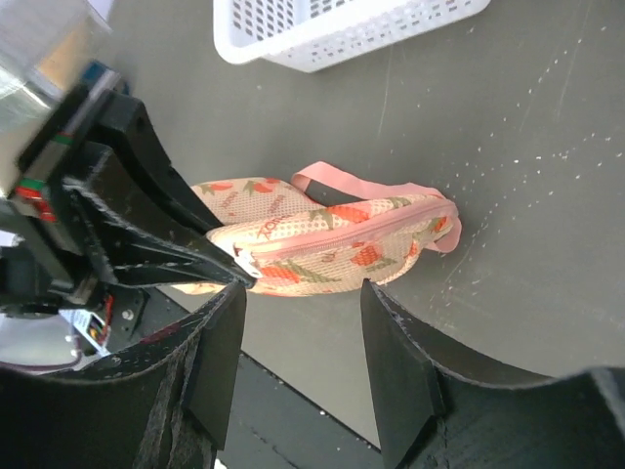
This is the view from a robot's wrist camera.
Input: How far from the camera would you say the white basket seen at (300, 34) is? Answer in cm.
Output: 30.0
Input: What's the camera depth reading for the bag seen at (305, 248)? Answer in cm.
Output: 18.7
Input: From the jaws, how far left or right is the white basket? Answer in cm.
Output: 0.5 to the left
